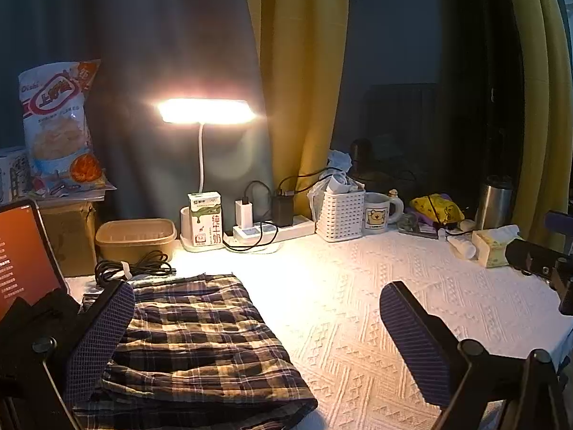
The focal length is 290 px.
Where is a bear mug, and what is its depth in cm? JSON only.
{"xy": [379, 214], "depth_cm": 65.9}
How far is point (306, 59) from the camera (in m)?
0.57
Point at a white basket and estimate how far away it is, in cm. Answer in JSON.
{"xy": [339, 209], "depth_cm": 62.1}
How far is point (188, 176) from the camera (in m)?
0.62
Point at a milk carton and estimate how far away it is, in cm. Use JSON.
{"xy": [206, 221], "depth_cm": 59.3}
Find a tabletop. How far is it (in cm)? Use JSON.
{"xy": [355, 314], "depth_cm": 39.9}
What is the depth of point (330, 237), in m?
0.64
